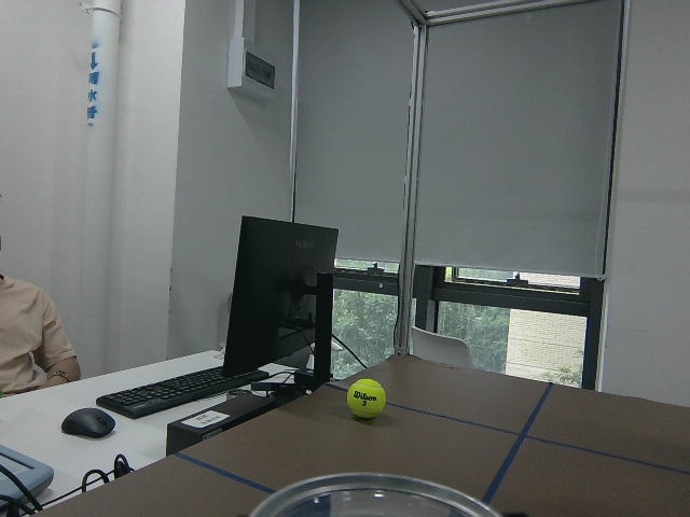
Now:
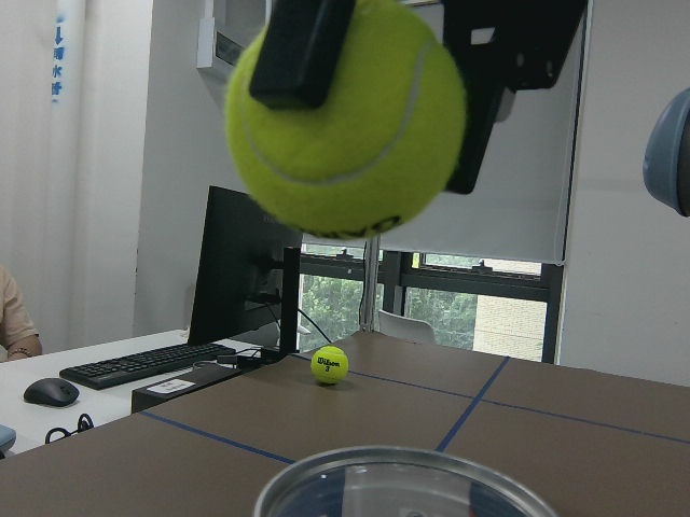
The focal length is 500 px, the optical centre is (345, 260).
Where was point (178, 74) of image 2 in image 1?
[209, 95]
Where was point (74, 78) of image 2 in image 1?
[109, 101]
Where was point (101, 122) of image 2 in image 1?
[135, 143]
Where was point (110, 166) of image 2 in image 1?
[144, 187]
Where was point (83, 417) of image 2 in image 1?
[119, 458]
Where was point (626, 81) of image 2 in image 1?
[668, 87]
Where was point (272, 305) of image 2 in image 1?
[305, 330]
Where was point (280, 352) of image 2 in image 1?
[315, 379]
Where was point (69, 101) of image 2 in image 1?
[104, 124]
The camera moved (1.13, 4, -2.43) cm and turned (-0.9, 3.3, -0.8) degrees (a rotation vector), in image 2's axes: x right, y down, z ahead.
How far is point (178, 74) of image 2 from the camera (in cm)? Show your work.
Same point in image 1: (209, 95)
Lens distortion: small
Corrected for the turn = (209, 95) rotated by (0.9, -3.3, 0.8) degrees = (179, 81)
Shift in y = 81 - 74 = 7 px, too small to triangulate
Depth ≈ 237.6 cm
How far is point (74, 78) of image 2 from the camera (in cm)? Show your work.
Same point in image 1: (109, 101)
Lens distortion: small
Corrected for the turn = (109, 101) rotated by (0.9, -3.3, 0.8) degrees = (74, 84)
Shift in y = 84 - 78 = 6 px, too small to triangulate
Depth ≈ 230.8 cm
